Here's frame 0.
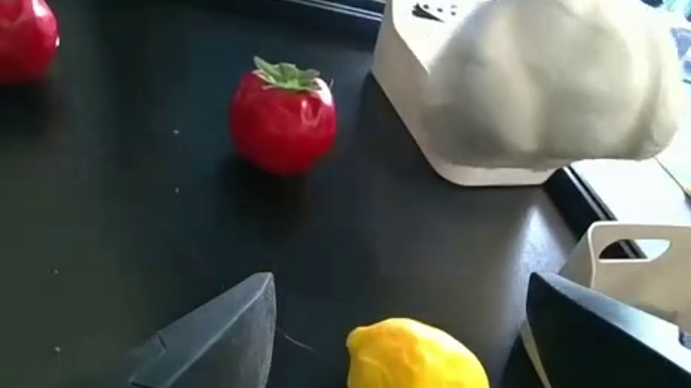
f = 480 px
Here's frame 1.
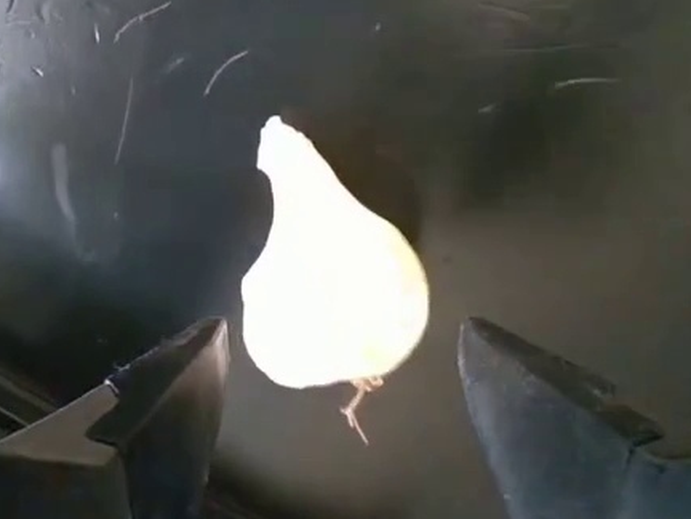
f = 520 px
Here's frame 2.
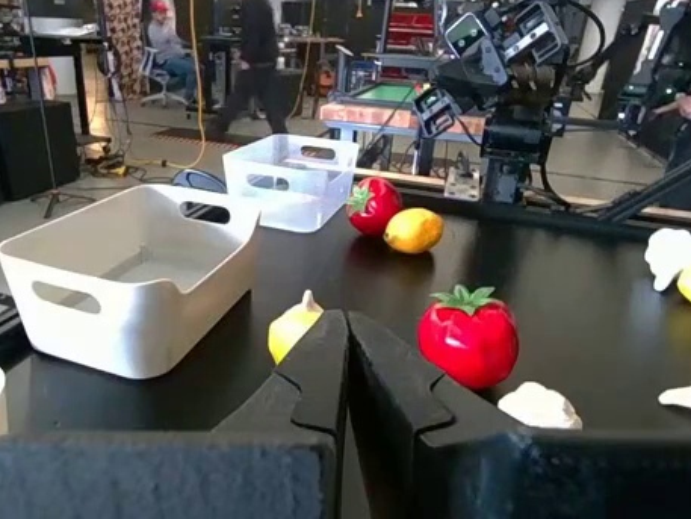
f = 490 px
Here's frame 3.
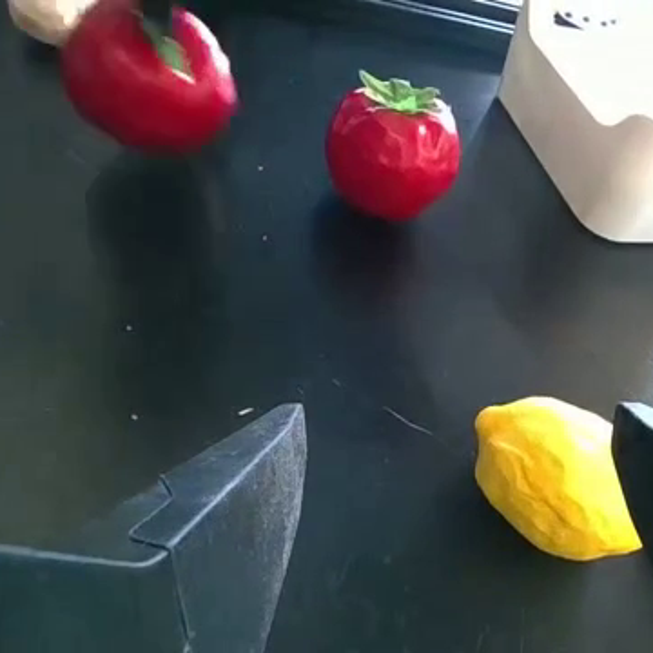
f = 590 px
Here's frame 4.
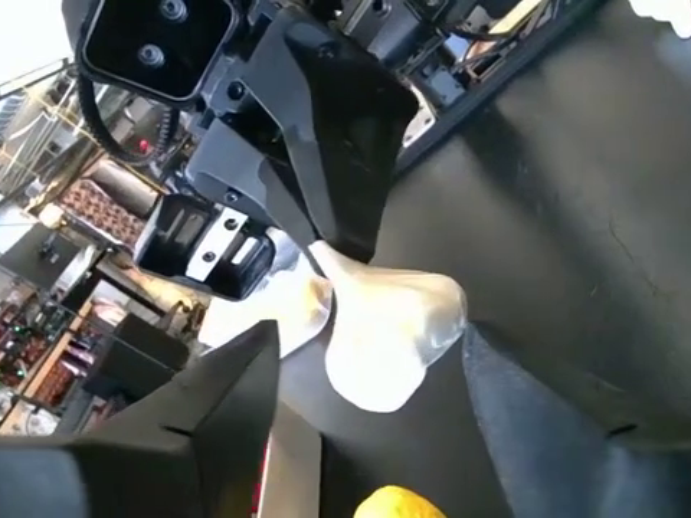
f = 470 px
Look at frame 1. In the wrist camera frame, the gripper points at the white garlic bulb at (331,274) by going up.
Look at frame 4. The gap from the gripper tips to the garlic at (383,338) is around 1.1 cm.
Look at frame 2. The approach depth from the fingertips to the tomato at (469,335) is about 19.0 cm.
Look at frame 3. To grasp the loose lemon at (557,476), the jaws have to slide right.
